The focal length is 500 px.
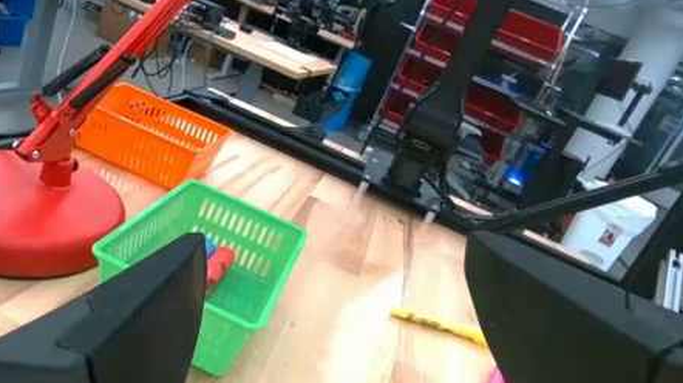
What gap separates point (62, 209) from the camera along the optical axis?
1.197ft

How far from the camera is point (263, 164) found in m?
0.701

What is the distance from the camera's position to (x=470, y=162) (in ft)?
15.449

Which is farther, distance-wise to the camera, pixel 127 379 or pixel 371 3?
pixel 371 3

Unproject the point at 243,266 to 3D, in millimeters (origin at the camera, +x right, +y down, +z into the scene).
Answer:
(-87, 66, 438)

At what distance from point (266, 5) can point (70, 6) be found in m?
2.186

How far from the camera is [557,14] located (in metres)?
4.809

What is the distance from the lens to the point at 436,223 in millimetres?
781

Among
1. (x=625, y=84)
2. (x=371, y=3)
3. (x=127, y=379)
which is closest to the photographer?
(x=127, y=379)

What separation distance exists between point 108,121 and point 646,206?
4265mm

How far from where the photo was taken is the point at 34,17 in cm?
259.6

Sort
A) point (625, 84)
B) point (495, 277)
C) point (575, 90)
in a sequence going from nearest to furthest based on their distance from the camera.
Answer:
1. point (495, 277)
2. point (625, 84)
3. point (575, 90)

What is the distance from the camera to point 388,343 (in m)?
0.440

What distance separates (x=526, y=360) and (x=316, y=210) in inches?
21.66

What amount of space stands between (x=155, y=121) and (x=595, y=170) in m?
4.527

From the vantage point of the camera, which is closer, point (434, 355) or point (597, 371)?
point (597, 371)

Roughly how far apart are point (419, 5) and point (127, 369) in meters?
5.287

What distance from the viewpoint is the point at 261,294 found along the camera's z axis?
0.417 meters

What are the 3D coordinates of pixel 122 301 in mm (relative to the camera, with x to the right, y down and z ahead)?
(-32, 16, 70)

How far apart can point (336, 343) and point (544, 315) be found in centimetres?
34.5

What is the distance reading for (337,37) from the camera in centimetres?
474.5

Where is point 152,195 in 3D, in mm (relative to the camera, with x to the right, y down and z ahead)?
(-194, 4, 497)

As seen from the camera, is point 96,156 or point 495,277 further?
point 96,156
